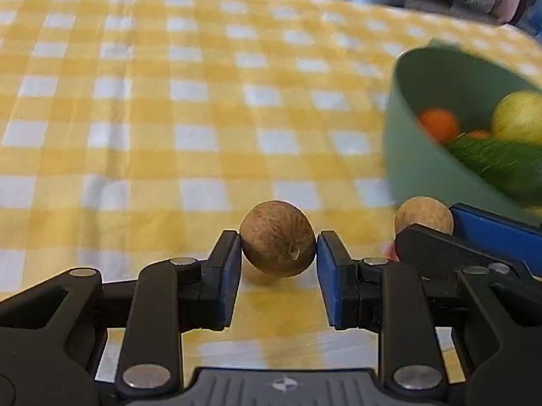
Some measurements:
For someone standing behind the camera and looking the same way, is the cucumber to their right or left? Right
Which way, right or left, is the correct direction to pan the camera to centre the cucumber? Right
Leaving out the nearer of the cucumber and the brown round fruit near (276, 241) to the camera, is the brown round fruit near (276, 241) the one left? No
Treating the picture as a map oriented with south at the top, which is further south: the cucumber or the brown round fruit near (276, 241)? The cucumber
